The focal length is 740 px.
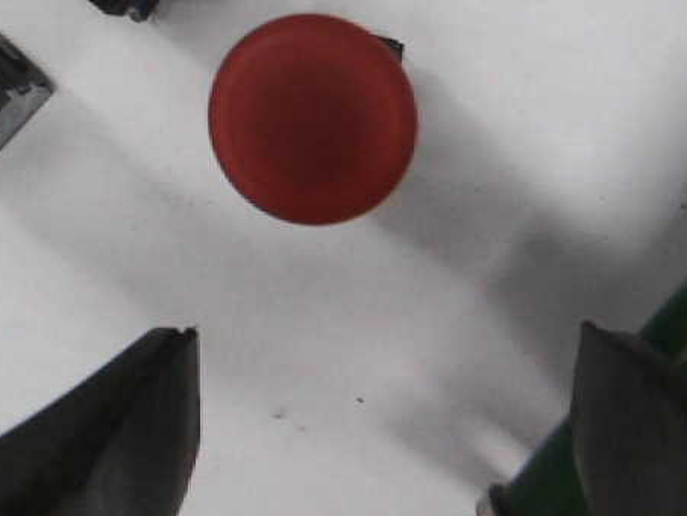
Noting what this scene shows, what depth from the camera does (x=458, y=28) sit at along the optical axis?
199mm

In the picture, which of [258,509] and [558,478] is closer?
[558,478]

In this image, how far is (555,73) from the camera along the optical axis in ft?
0.66

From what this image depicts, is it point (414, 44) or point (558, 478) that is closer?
point (558, 478)

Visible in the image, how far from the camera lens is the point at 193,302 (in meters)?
0.22

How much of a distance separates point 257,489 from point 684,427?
174 mm

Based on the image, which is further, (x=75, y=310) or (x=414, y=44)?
(x=75, y=310)

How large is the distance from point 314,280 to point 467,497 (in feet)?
0.27

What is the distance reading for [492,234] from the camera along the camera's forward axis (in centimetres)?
21.3

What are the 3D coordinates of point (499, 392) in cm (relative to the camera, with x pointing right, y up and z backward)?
(4.7, -4.0, -22.5)

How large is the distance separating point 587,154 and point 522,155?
1.8 centimetres

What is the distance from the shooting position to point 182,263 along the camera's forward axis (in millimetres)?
222

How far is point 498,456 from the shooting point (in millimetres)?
231

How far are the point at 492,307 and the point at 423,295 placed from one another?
0.067 ft

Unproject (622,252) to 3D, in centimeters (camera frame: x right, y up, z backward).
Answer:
(8.1, 0.1, -21.2)

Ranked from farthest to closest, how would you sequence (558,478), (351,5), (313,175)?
1. (351,5)
2. (558,478)
3. (313,175)

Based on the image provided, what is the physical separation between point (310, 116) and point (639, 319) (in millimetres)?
132

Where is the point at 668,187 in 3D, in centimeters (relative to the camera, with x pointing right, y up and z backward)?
(9.2, 2.0, -20.7)

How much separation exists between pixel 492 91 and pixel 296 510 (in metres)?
0.14

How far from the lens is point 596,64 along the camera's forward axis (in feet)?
0.66

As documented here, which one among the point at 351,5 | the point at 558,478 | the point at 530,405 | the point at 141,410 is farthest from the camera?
the point at 530,405

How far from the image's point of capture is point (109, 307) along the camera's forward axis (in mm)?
226

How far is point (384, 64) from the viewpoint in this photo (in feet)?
0.43
